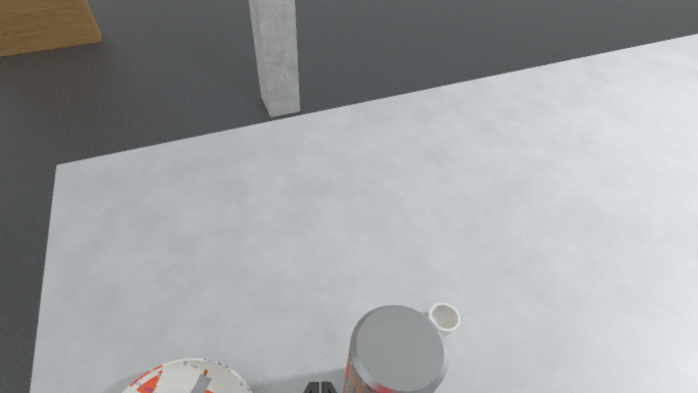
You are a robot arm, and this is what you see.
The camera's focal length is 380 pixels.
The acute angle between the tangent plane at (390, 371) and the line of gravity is 90°.
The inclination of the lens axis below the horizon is 46°.
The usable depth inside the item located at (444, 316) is 1.2 cm.
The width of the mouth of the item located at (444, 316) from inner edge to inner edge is 2.7 cm.
